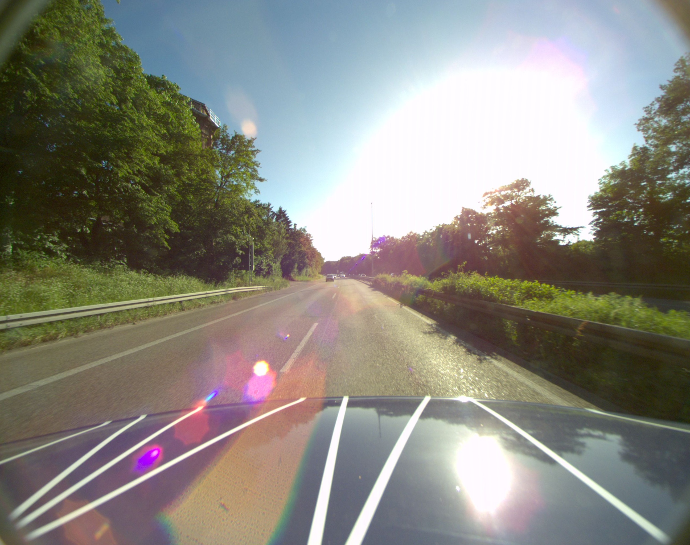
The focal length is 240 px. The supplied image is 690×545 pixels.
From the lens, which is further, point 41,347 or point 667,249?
point 667,249

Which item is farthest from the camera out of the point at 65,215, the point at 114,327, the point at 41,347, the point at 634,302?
the point at 634,302

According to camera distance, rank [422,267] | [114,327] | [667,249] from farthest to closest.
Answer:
1. [422,267]
2. [667,249]
3. [114,327]

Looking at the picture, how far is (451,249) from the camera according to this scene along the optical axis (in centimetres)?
4490

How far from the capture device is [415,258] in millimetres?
67125

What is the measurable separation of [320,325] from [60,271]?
1249cm

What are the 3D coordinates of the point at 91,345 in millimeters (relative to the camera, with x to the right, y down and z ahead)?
(-6914, 1900, 6575)

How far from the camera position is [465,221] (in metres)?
41.8

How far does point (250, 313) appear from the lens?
1099 cm

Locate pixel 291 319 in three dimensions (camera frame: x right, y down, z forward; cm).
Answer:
(-209, 169, 921)

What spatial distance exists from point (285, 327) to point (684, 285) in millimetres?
23653

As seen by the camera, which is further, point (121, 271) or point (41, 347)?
point (121, 271)

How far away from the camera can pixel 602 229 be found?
17.7 metres

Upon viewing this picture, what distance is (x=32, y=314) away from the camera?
7.15m

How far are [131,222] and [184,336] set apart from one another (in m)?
12.2

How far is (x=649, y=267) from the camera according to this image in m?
16.7

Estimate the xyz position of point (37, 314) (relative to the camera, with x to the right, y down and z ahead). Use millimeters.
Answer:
(-8783, 1130, 6899)

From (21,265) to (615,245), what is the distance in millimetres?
36137

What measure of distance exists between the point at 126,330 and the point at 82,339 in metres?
1.37

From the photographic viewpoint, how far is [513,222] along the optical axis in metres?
28.4

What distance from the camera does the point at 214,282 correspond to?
831 inches

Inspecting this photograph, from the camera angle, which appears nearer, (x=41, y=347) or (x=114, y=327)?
(x=41, y=347)

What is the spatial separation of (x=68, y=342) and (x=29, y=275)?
6.02 meters
